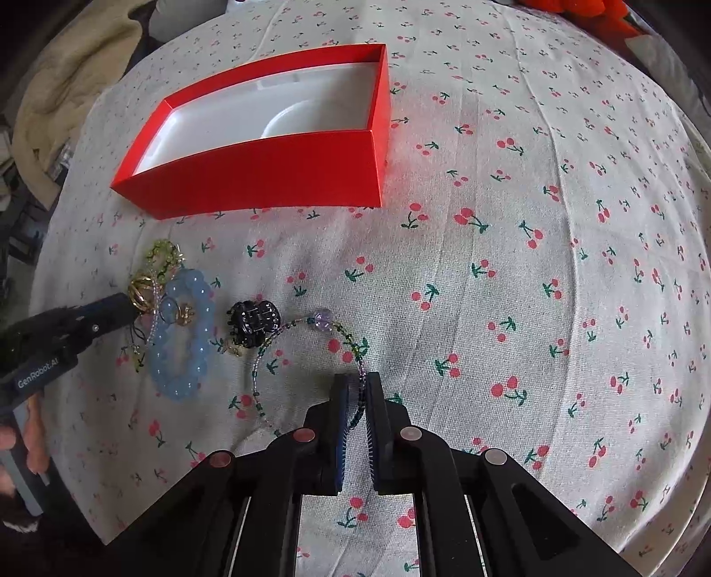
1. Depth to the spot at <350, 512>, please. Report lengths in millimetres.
around 101 millimetres
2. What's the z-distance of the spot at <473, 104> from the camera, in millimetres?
around 142 millimetres
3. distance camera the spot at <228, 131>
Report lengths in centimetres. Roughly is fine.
around 13 centimetres
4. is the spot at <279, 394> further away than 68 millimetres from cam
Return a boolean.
true
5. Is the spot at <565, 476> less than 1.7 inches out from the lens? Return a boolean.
false
